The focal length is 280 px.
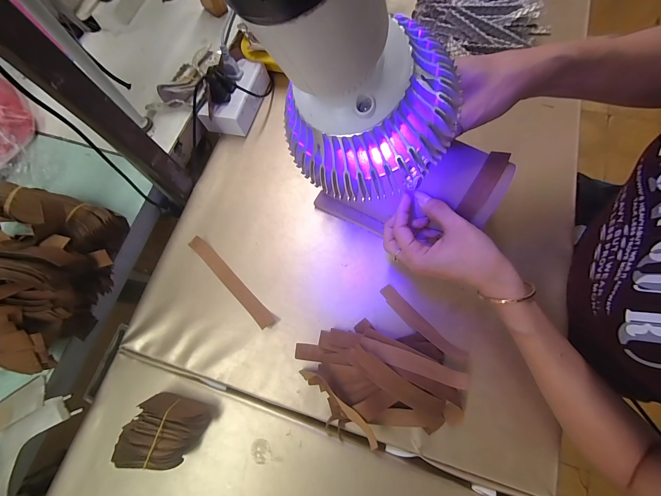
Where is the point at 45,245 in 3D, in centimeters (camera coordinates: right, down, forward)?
(-31.8, -0.3, 31.4)

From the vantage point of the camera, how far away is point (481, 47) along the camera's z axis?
43.5 cm

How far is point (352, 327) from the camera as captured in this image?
1.153 ft

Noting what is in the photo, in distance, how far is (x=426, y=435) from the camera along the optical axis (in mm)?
311

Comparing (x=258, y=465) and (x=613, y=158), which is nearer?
(x=258, y=465)

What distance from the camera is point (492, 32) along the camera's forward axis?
42.9 centimetres

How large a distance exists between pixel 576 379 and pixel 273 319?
1.026 ft

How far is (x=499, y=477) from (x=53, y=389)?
20.01 inches

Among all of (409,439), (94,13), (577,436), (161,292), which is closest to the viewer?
(577,436)

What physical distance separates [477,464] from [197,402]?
1.053 feet

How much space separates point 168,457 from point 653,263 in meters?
0.459

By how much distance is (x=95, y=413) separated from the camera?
0.346 m

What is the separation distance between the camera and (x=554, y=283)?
1.145 ft

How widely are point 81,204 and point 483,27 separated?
617 millimetres

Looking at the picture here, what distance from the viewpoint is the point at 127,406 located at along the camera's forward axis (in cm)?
34.9

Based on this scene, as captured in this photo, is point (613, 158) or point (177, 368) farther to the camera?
point (613, 158)

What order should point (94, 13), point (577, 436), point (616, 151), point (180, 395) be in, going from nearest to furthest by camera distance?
point (577, 436) < point (180, 395) < point (94, 13) < point (616, 151)

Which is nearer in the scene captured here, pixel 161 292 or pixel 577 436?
pixel 577 436

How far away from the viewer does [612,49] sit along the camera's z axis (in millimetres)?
240

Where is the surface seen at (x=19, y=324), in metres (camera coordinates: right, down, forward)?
(-0.310, 0.077, 0.280)

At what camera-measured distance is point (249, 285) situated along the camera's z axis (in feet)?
1.236

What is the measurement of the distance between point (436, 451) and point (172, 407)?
295mm

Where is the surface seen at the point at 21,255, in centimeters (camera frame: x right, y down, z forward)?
(-32.3, 0.8, 29.4)
